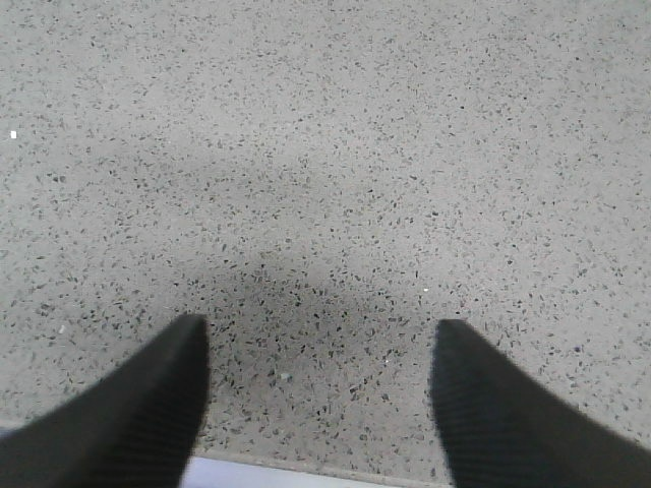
For the point at 41,376 and the point at 164,427, which is farther from the camera?
[a] the point at 164,427 [b] the point at 41,376
b
What's the z-distance of the point at 442,373 from the camera?
[a] 109 mm [b] 63 mm
a
the depth at the point at 340,348?
[a] 235 mm [b] 496 mm
a
The point at 461,440 or the point at 245,389: which one is farther away from the camera?
[a] the point at 245,389 [b] the point at 461,440
a
